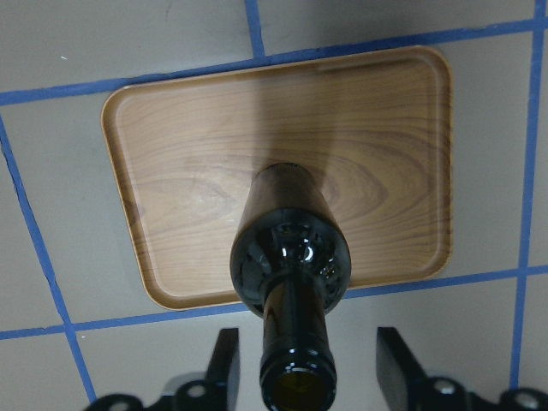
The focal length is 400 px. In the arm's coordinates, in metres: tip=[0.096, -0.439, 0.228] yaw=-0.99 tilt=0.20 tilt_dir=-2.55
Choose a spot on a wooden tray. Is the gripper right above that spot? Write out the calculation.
Wooden tray: at (362, 119)
Where the gripper would land: (306, 349)
Error right in the image ~ 0.069 m
Error up in the image ~ 0.070 m
Image right, in the arm's axes = (cos(yaw), sin(yaw)) = (cos(-0.99), sin(-0.99)) = (0.549, -0.836)
Image up, in the arm's axes = (-sin(yaw), cos(yaw)) = (0.836, 0.549)
Move = error right * image right + error up * image up = 0.069 * (0.549, -0.836) + 0.070 * (0.836, 0.549) = (0.096, -0.019) m
Target = tip + move = (0.096, -0.439) + (0.096, -0.019) = (0.192, -0.458) m
Distance to move = sqrt(0.096**2 + (-0.019)**2) = 0.098 m
Lined up (within 0.02 m)? 0.098 >= 0.02, so no
